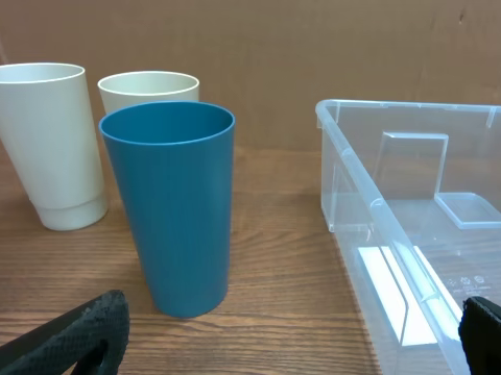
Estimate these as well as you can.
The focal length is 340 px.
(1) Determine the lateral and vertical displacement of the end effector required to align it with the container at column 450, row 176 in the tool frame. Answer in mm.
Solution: right 206 mm / down 114 mm
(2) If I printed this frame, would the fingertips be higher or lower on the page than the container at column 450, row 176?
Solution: lower
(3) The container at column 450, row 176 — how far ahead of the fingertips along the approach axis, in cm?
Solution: roughly 34.7 cm
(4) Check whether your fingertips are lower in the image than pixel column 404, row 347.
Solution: no
